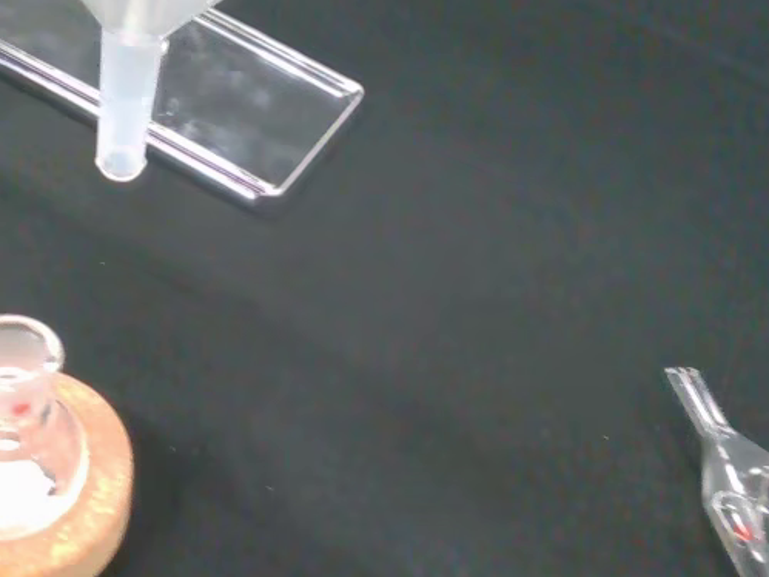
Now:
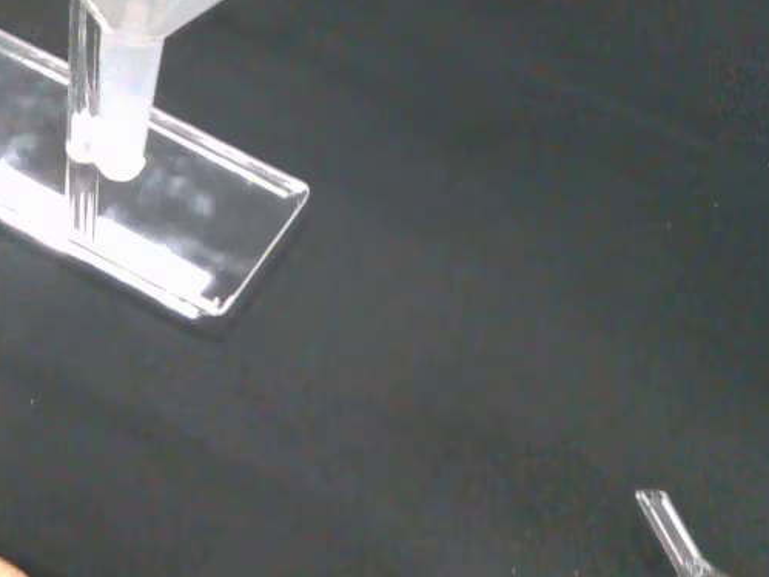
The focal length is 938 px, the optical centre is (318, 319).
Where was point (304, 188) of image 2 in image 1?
[358, 89]
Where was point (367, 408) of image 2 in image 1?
[410, 285]
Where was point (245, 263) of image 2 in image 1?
[299, 152]
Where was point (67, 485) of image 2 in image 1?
[133, 333]
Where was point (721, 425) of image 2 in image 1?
[752, 317]
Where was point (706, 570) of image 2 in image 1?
[729, 434]
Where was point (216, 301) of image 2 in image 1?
[271, 184]
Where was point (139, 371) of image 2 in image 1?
[199, 241]
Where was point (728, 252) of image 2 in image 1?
[766, 164]
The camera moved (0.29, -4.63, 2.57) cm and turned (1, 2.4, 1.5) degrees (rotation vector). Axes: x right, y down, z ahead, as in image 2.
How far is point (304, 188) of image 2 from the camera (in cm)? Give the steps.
Same point in image 1: (358, 89)
Lens distortion: small
With the camera's turn undone = (358, 89) rotated by (-1, -2.4, -1.5) degrees = (313, 106)
Parallax in y = 106 - 188 = -82 px
Pixels from centre = 106 - 319 = -213 px
Depth = (focal length × move down - pixels from centre × move ahead) / parallax = (938 × (-4.63) - (-213) × 2.57) / (-82) = (-4342.94 - (-547.41)) / (-82) = -3795.53 / (-82) = 46.3 cm
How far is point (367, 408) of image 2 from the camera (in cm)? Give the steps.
Same point in image 1: (410, 285)
Lens distortion: small
With the camera's turn undone = (410, 285) rotated by (-1, -2.4, -1.5) degrees = (370, 300)
Parallax in y = 300 - 408 = -108 px
Pixels from centre = 300 - 319 = -19 px
Depth = (focal length × move down - pixels from centre × move ahead) / parallax = (938 × (-4.63) - (-19) × 2.57) / (-108) = (-4342.94 - (-48.83)) / (-108) = -4294.11 / (-108) = 39.8 cm
